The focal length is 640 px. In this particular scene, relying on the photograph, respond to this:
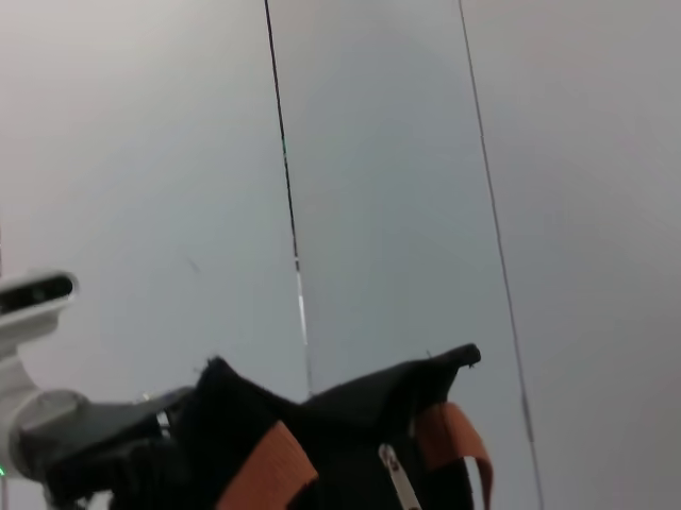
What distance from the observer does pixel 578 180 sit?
23.71 inches

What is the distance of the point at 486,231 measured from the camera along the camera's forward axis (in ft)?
2.20

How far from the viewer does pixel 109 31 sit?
2.855ft

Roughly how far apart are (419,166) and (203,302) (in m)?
0.36

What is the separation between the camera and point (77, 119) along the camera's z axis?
33.05 inches

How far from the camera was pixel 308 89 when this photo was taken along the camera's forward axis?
2.884ft

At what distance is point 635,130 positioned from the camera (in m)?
0.57

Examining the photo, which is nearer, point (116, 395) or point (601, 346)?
point (601, 346)

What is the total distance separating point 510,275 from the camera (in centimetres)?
65.1

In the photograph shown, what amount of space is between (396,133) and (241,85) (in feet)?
0.97

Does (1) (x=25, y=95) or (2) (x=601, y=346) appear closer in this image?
(2) (x=601, y=346)

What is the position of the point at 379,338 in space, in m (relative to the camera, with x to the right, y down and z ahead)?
(0.040, 0.103, 0.809)

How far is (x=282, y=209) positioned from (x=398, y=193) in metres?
0.26

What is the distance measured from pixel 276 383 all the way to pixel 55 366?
29.2 cm

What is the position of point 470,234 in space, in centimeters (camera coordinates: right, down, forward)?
(13.1, -2.4, 68.5)

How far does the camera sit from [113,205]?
84.8 centimetres
